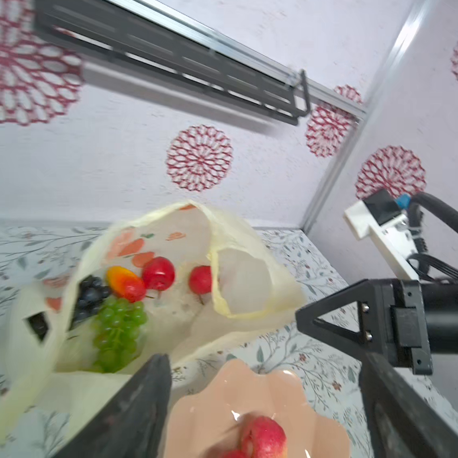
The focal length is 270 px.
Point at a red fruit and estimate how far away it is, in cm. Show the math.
Location: (158, 274)
Opposite edges: (142, 273), (174, 273)
Apparent span = 174 - 142 = 32 px
Actual span ≈ 5.4 cm
Distance = focal length * actual span / apparent span = 270 * 5.4 / 32 = 45.6 cm
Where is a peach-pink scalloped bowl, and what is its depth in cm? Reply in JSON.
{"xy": [241, 395], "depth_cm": 39.0}
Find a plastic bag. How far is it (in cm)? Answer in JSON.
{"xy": [182, 321], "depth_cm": 46.9}
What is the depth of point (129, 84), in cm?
51.0
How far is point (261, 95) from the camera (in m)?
0.537
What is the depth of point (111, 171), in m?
0.581
